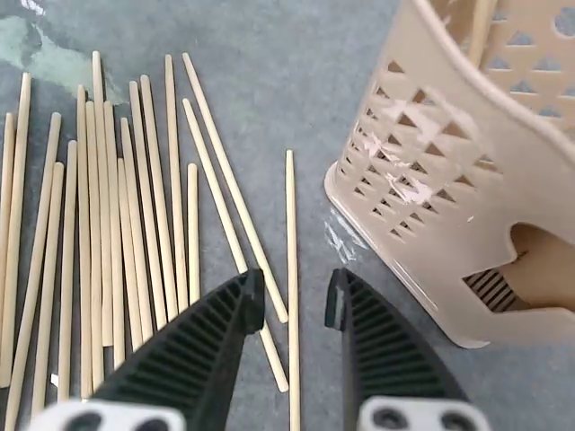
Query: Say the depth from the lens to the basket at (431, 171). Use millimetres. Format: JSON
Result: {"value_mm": 164}
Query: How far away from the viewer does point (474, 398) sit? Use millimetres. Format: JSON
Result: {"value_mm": 240}
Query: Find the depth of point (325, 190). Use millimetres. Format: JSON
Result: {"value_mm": 270}
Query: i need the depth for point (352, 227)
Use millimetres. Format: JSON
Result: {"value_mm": 266}
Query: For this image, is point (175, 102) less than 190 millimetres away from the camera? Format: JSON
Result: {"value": false}
